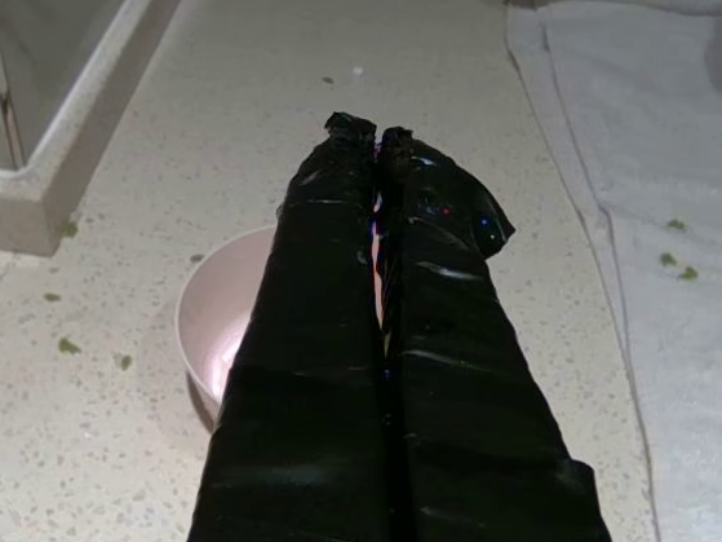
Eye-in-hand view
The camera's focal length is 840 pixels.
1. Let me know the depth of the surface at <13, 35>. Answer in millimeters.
380
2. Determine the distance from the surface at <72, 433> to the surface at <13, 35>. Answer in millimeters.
186
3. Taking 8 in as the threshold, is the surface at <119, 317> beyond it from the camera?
Yes
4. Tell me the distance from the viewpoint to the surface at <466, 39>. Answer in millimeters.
629
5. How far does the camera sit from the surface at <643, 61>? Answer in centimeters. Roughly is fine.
61
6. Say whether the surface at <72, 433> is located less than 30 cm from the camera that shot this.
No
